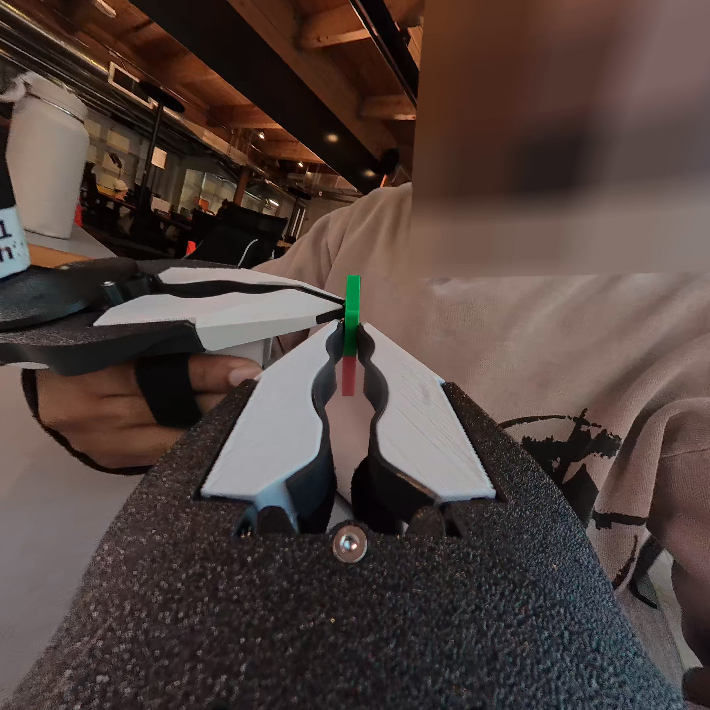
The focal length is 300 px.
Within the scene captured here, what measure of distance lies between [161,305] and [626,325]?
28.8cm

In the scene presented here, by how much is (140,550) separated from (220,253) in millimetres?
1446

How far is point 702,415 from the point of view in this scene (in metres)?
0.17

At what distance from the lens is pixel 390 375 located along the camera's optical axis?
99 millimetres

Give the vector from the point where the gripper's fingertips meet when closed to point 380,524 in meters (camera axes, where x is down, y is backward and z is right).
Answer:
(0.150, -0.086, 0.021)

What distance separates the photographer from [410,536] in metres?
0.05

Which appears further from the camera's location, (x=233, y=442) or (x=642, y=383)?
(x=642, y=383)

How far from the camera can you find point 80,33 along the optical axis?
4.37 m

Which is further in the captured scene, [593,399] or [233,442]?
[593,399]

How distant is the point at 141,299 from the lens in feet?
0.45

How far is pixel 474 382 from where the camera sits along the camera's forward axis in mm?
240

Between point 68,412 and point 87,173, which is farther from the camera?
point 87,173

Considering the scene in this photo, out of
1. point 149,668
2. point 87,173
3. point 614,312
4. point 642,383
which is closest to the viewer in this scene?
point 149,668

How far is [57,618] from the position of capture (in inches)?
5.27

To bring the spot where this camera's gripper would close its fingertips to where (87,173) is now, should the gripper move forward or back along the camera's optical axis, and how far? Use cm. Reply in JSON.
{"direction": "forward", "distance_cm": 380.4}

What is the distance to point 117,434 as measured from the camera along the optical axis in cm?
15.4

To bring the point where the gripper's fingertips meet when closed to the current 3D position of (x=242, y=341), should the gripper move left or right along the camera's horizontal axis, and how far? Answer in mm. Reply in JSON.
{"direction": "left", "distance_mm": 50}

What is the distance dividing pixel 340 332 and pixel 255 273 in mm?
68

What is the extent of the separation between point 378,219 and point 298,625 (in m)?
0.35

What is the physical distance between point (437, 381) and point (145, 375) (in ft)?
0.41

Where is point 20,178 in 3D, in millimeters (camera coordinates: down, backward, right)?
(-294, -495, -555)

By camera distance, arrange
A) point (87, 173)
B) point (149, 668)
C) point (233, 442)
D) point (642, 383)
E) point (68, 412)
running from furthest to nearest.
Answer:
point (87, 173) → point (642, 383) → point (68, 412) → point (233, 442) → point (149, 668)

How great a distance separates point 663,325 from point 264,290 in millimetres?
256

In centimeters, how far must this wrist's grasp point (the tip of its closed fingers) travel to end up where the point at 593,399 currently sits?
17.9

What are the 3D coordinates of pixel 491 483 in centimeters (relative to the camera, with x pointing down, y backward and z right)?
(2.9, -6.6, 3.0)

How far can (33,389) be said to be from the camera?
14.1cm

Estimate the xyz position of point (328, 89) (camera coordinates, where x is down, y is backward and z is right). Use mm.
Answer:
(-3528, -3961, -352)
